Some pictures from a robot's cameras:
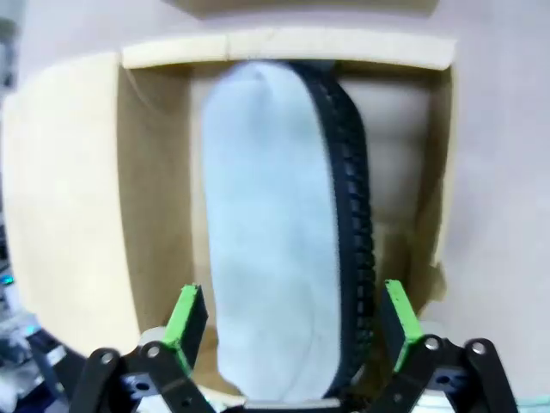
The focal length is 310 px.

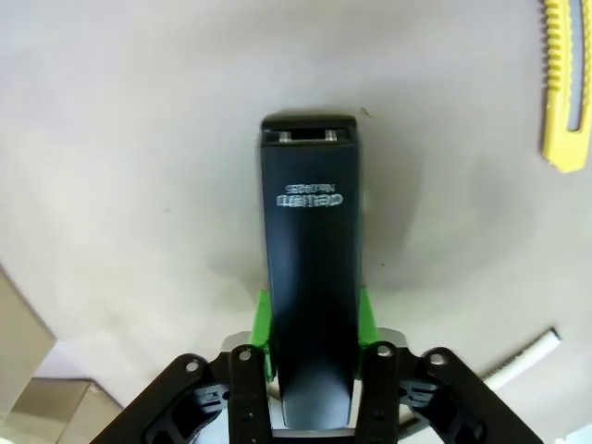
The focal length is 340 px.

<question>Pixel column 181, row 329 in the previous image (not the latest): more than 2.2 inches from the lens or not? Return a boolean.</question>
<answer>True</answer>
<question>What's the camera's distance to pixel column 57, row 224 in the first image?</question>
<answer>The camera is 7.9 inches from pixel column 57, row 224 in the first image.</answer>
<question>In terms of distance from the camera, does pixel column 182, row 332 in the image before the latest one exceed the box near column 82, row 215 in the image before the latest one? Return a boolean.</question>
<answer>False</answer>
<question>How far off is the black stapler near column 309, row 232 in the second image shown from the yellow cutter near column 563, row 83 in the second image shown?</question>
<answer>About 4.3 inches.</answer>
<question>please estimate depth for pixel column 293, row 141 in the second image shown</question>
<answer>Approximately 3.6 inches.</answer>
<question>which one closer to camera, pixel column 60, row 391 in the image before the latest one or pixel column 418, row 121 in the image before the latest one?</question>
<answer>Pixel column 418, row 121 in the image before the latest one is in front.</answer>
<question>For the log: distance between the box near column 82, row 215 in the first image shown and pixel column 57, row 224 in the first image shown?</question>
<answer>Estimated: 1.5 inches.</answer>
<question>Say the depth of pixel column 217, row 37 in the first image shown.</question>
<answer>5.3 inches or so.</answer>
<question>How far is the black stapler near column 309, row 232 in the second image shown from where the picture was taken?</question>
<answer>The camera is 3.9 inches from the black stapler near column 309, row 232 in the second image shown.</answer>
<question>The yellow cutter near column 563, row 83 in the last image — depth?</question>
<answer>Somewhere near 3.5 inches.</answer>
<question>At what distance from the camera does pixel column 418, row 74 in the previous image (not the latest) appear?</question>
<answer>It's about 7.3 inches away.</answer>
